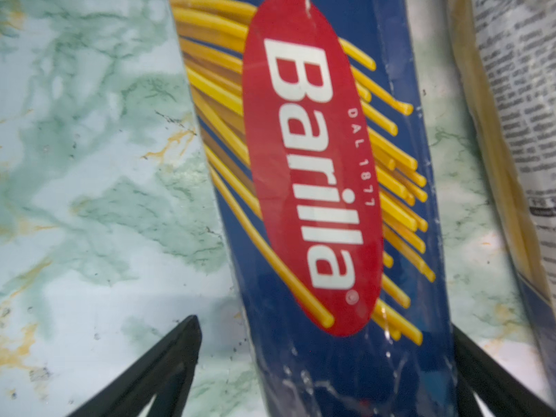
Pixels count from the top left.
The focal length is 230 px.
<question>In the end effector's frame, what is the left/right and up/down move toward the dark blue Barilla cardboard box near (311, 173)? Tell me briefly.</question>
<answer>Approximately 0.0 centimetres to the right and 6.5 centimetres up.</answer>
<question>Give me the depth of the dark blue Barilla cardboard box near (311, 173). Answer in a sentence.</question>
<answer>That's 6.2 centimetres.</answer>
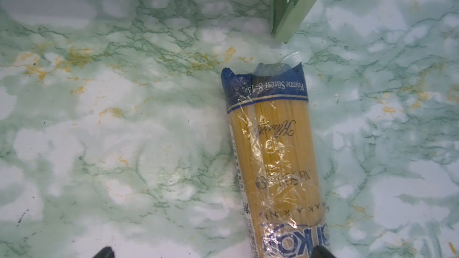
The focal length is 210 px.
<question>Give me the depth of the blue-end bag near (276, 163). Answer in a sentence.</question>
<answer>That's 15.9 centimetres.</answer>
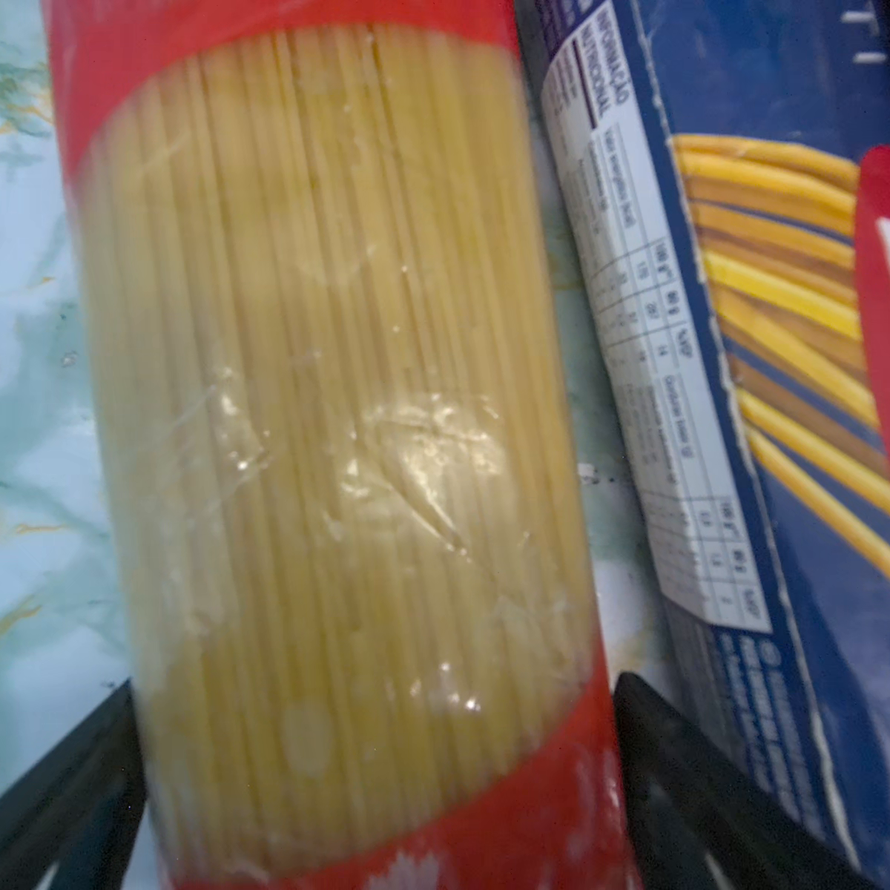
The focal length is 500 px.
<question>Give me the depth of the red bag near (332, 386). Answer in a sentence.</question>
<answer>That's 7.3 centimetres.</answer>
